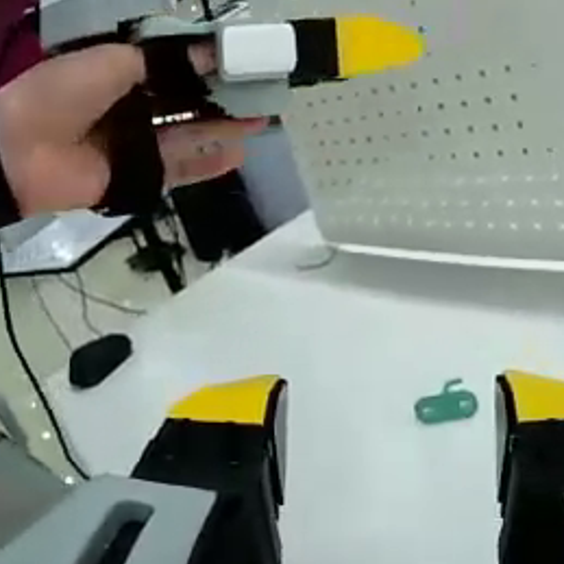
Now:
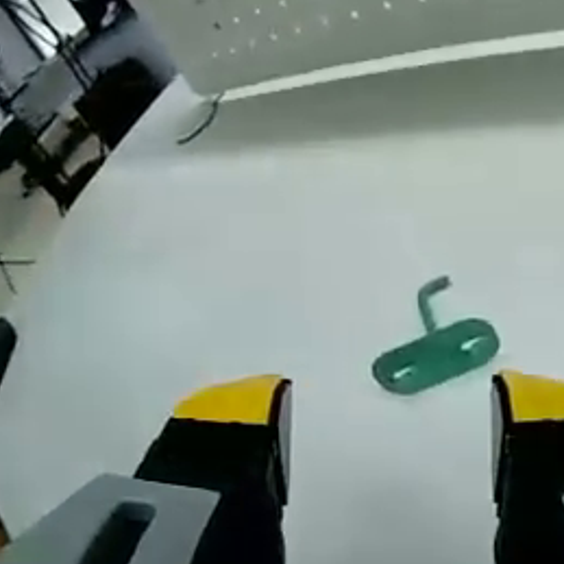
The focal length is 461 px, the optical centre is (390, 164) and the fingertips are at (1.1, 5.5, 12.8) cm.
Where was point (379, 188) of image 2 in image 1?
[437, 332]
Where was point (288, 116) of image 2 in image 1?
[388, 275]
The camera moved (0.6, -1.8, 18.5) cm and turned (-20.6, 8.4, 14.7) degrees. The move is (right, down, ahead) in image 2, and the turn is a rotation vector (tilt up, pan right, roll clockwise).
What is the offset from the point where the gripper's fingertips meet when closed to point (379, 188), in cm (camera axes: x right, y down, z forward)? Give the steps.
Same point in image 1: (437, 332)
Lens distortion: too large to triangulate
Depth by eye ~ 24.3 cm
Right of the camera = (x - centre x) * depth / focal length = (379 - 390) * 24.3 / 461 = -0.6 cm
Down from the camera = (y - centre y) * depth / focal length = (188 - 164) * 24.3 / 461 = 1.3 cm
From the fingertips = (right, down, depth) - fingertips = (-0.6, 1.3, 24.3) - (1.1, 5.5, 12.8) = (-1.7, -4.2, 11.5) cm
Between the fingers? no
